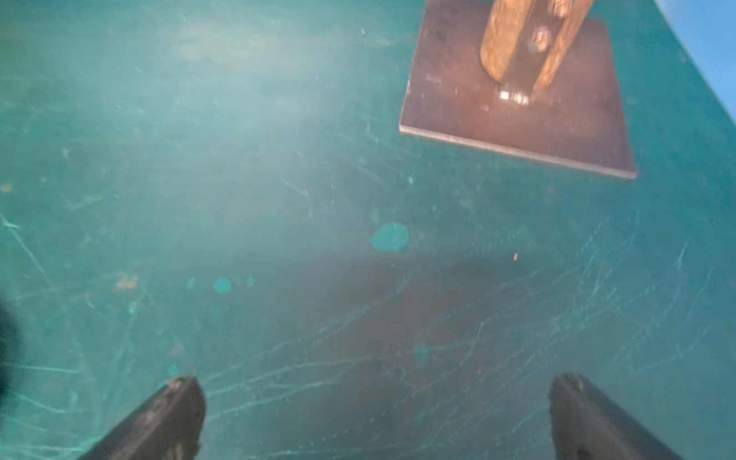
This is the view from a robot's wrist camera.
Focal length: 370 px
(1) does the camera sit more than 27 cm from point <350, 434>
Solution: No
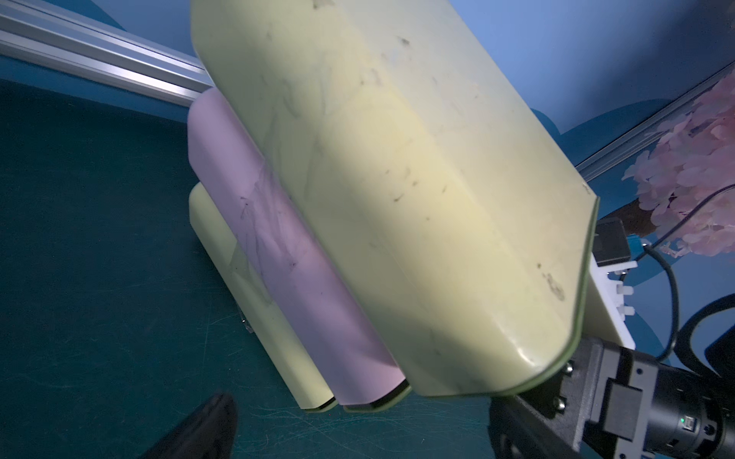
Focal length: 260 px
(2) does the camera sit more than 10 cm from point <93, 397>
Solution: Yes
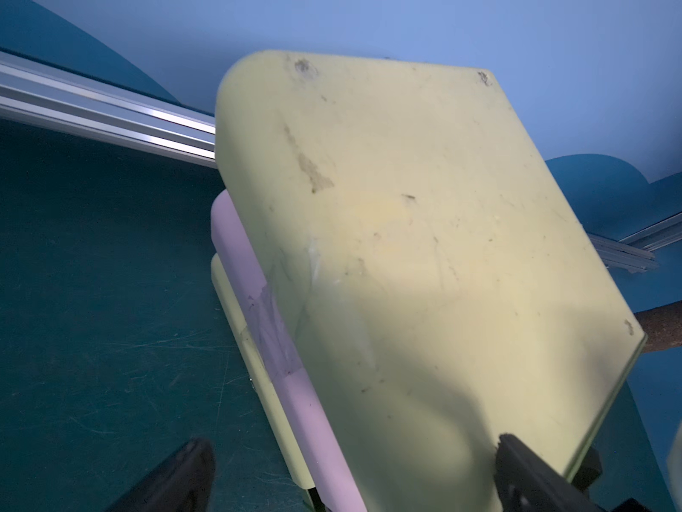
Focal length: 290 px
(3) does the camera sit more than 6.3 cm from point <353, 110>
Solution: Yes
